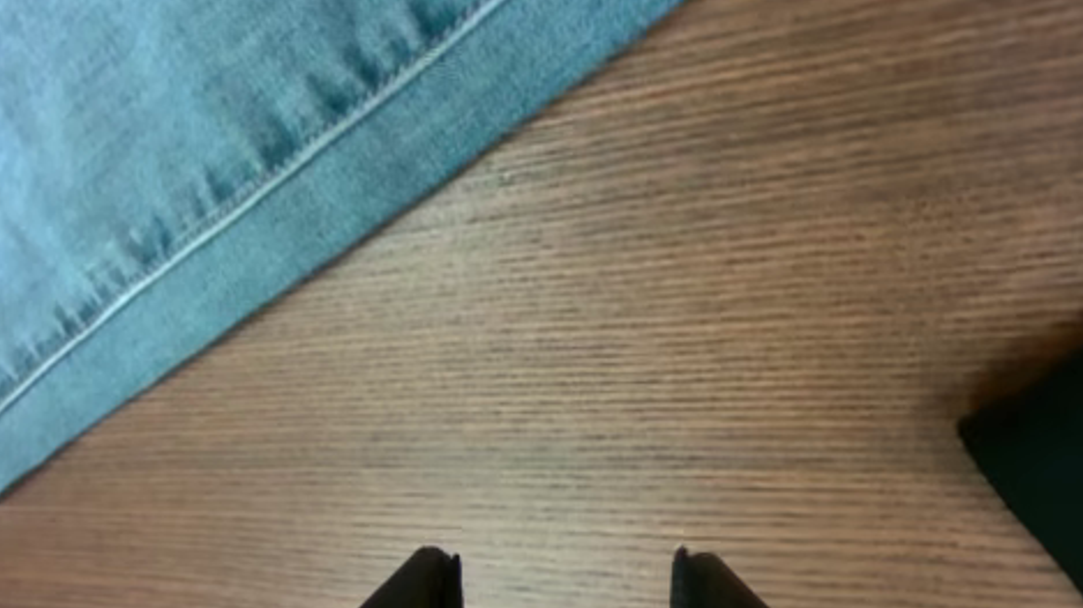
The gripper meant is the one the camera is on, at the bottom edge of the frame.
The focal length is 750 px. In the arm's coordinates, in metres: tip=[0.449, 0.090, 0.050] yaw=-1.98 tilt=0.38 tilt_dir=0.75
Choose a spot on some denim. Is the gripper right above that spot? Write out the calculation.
Denim: pixel (165, 82)
Spot straight below the gripper: (671, 404)
Error right in the picture: about -0.123 m
Error up in the picture: about 0.062 m
Picture right, in the arm's axes = (cos(yaw), sin(yaw)) = (cos(-1.98), sin(-1.98)) = (-0.398, -0.917)
Picture up, in the arm's axes = (-sin(yaw), cos(yaw)) = (0.917, -0.398)
Move = error right * picture right + error up * picture up = -0.123 * (-0.398, -0.917) + 0.062 * (0.917, -0.398) = (0.106, 0.088) m
Goal = tip + move = (0.449, 0.090) + (0.106, 0.088) = (0.555, 0.178) m
Length of the move = sqrt(0.106^2 + 0.088^2) = 0.138 m
Lined up (within 0.02 m)? 0.138 >= 0.02, so no
